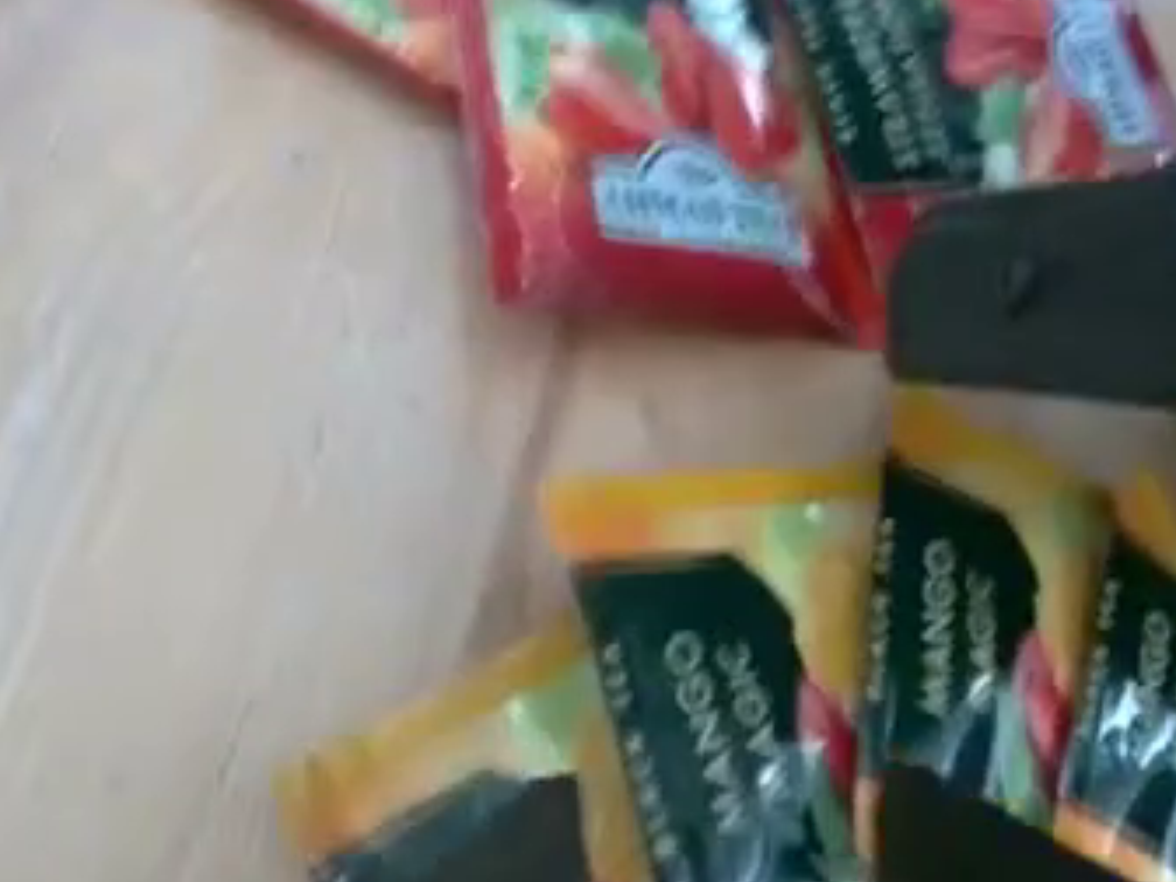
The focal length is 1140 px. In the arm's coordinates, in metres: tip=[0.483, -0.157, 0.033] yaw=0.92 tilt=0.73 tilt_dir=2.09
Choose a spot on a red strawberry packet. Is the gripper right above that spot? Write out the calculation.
Red strawberry packet: at (663, 208)
Spot straight below the gripper: (654, 818)
Gap right in the picture ≈ 0.003 m
Gap up in the picture ≈ 0.082 m
Picture right, in the arm's axes = (cos(yaw), sin(yaw)) = (cos(0.92), sin(0.92)) = (0.606, 0.796)
Picture up, in the arm's axes = (-sin(yaw), cos(yaw)) = (-0.796, 0.606)
Move = gap right × picture right + gap up × picture up = 0.003 × (0.606, 0.796) + 0.082 × (-0.796, 0.606) = (-0.063, 0.052) m
Goal = tip + move = (0.483, -0.157) + (-0.063, 0.052) = (0.420, -0.105) m
Distance to move = √((-0.063)² + 0.052²) = 0.082 m
Lined up (within 0.02 m)? 0.082 ≥ 0.02, so no
